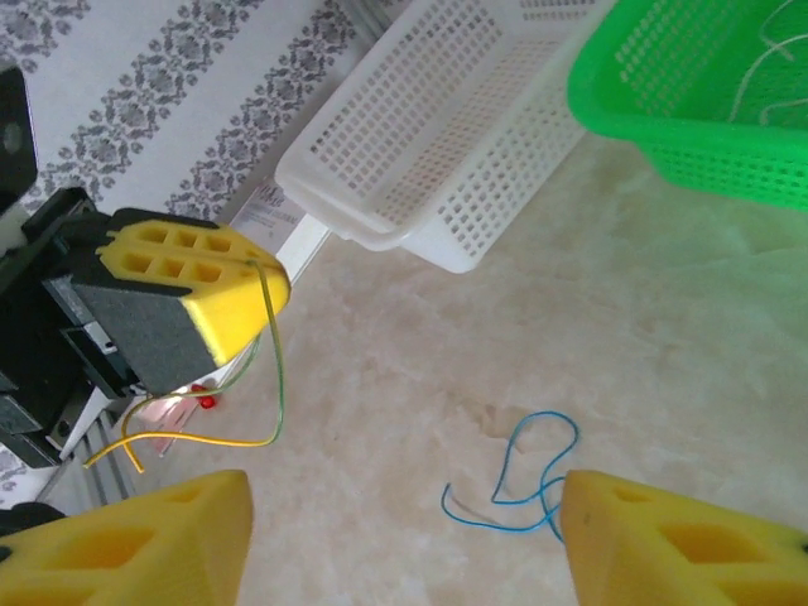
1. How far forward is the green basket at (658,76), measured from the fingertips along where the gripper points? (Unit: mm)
316
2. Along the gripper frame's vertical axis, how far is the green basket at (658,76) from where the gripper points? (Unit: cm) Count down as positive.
-6.9
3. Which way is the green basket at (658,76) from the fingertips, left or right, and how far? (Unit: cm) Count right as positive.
+18.1
